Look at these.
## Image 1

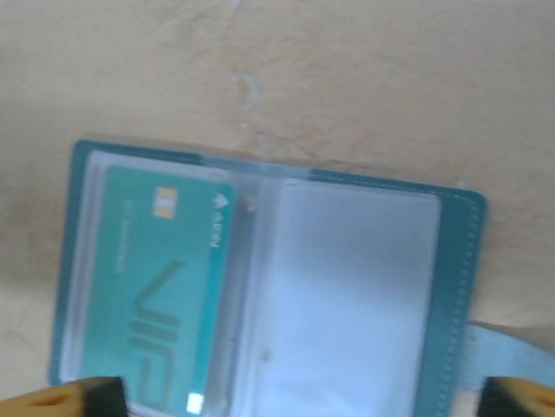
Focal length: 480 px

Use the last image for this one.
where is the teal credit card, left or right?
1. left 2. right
1. left
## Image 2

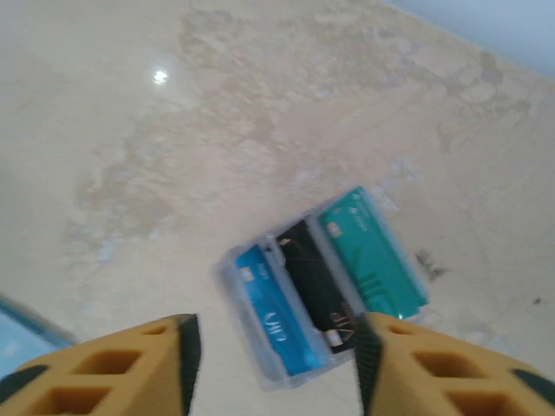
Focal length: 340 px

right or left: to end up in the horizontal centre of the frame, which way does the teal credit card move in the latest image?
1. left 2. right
1. left
